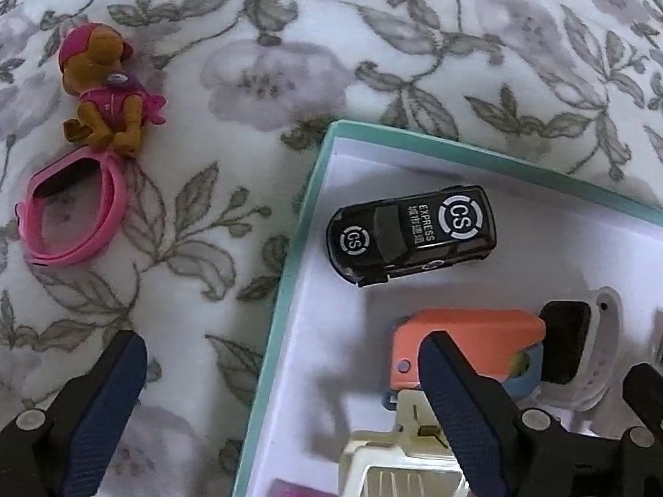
**Question:** Suppose a straight sweep across the picture passes the pup figurine near (103, 88) and then the black toy car near (409, 233). Does it end on the left or right side?
**Answer:** Right.

**Question:** In the horizontal range covered by the black toy car near (409, 233) and the pup figurine near (103, 88), is the pup figurine near (103, 88) at the left or right end?
**Answer:** Left.

**Question:** In a re-render with exponential distance fog, which would show stronger contrast, the pink wristband near (73, 209) or the cream hair clip near (406, 478)?
**Answer:** The cream hair clip.

**Question:** If a flash went off at the camera, which object would its light reach first, the cream hair clip near (406, 478) or the pink wristband near (73, 209)?
**Answer:** The cream hair clip.

